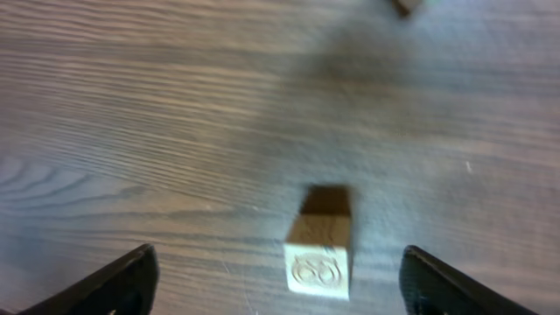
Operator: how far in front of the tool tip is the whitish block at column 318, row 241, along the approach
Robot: Approx. 33 millimetres.
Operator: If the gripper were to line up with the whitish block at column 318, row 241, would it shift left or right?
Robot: The whitish block at column 318, row 241? right.
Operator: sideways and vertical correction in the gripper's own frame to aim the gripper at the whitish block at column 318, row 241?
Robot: Go 19 millimetres right and 21 millimetres down.
